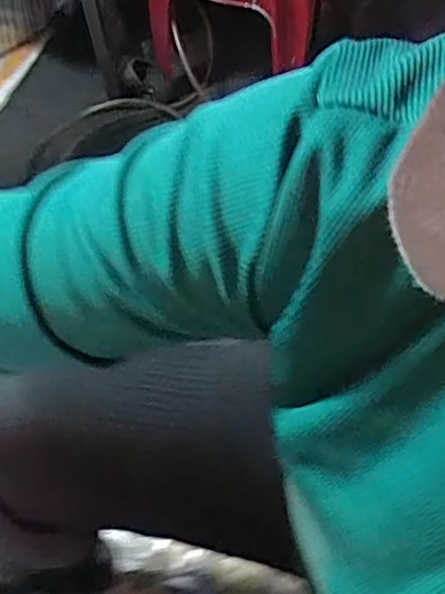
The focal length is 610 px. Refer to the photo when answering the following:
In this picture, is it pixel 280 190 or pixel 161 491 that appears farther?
pixel 161 491

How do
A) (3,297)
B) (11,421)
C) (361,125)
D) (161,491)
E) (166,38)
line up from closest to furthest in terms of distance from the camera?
1. (361,125)
2. (3,297)
3. (11,421)
4. (161,491)
5. (166,38)

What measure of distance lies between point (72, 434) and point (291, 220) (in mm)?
324

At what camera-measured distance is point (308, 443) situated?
256 millimetres

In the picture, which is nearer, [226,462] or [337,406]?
[337,406]

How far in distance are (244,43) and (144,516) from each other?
4.213ft

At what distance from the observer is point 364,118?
0.636 feet

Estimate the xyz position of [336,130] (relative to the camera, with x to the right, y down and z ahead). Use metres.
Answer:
(0.037, -0.054, 0.195)

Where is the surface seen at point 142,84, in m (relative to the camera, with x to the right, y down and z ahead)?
(-0.176, -0.472, 1.363)

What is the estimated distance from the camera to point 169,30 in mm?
1296

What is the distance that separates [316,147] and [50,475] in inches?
14.78

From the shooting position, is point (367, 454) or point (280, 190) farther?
point (367, 454)

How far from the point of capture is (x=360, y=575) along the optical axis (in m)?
0.25

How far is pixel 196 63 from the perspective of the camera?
1.41m

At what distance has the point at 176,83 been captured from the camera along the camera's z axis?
1421 millimetres

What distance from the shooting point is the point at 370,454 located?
0.783 feet

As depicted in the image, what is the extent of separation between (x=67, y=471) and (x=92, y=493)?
28mm

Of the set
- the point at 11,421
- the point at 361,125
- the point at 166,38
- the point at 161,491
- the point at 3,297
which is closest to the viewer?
the point at 361,125

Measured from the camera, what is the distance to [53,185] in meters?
0.28

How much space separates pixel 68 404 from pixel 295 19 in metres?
1.01

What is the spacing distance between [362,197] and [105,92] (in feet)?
4.82

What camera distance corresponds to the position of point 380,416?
229 mm

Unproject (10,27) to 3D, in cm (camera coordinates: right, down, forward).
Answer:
(-46.6, -59.7, 137.4)
